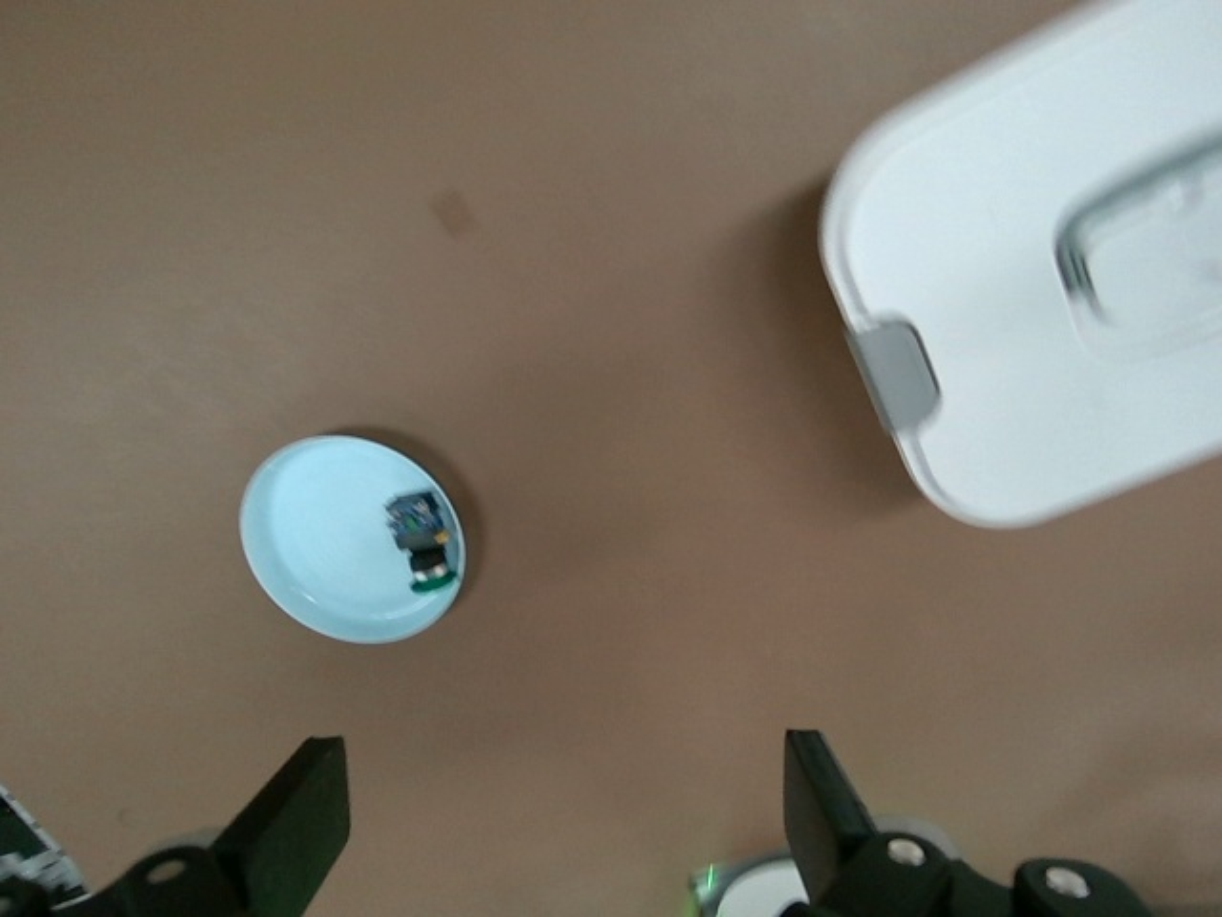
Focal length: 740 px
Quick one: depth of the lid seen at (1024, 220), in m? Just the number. 0.370
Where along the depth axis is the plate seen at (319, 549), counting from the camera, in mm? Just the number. 623
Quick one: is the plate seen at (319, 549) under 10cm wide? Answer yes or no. no
